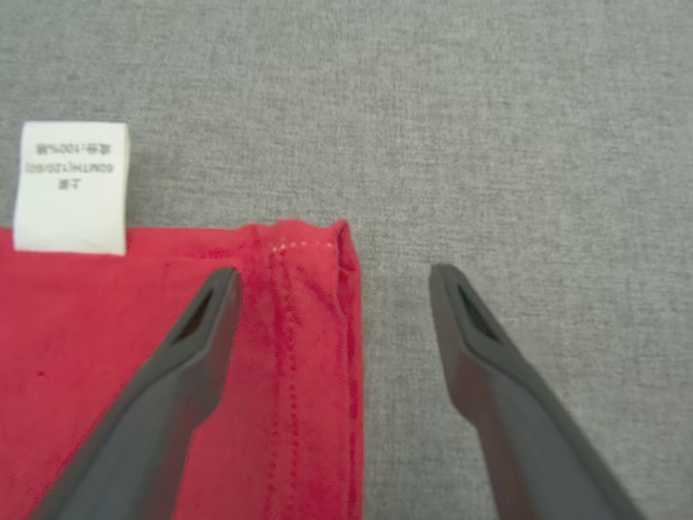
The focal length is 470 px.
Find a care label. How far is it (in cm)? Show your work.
Pixel: (72, 151)
Opposite edges: (69, 251), (74, 122)
Size in the image = sqrt((74 - 69)^2 + (251 - 122)^2) = 129 px
Actual size ≈ 3.2 cm
Distance from the camera = focal length * actual size / size in the image = 470 * 3.2 / 129 = 11.7 cm
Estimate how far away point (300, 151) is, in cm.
13.8
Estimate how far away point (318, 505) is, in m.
0.103
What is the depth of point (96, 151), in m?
0.114
